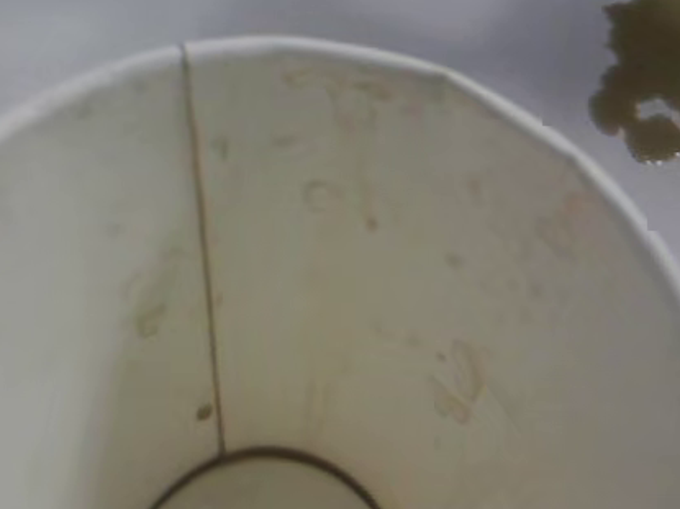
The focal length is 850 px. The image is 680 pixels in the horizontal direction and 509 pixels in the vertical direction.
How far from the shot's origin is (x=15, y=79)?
0.837ft

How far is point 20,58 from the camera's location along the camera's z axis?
25.9 cm

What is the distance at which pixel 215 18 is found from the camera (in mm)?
271

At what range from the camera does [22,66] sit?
10.15 inches

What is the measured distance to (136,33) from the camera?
0.875 feet

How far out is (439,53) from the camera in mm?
271

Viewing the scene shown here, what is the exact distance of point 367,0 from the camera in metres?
0.279
